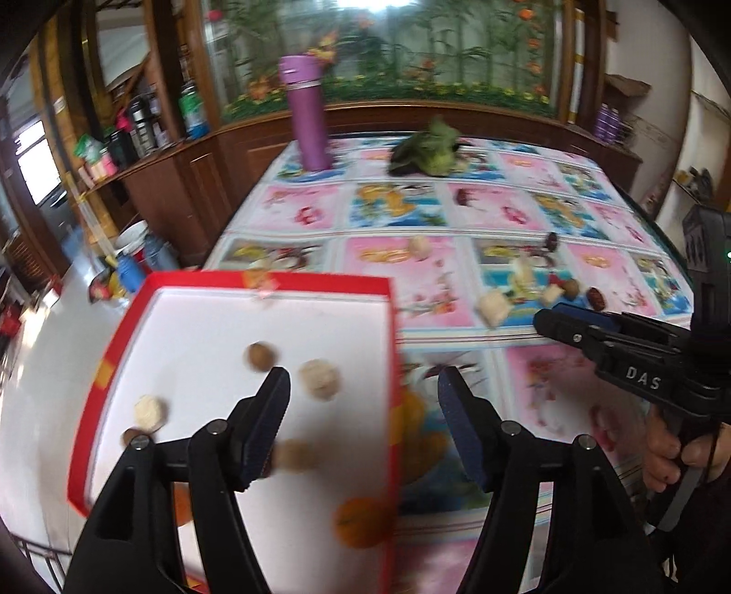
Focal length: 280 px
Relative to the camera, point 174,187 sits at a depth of 1092 millimeters.
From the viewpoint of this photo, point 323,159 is 456 millimeters away.
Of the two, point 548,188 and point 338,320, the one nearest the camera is point 338,320.
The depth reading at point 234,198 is 1340 millimeters.
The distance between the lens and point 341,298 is 252 millimeters.
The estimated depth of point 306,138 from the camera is 422 millimeters.
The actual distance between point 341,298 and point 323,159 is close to 328 millimeters.
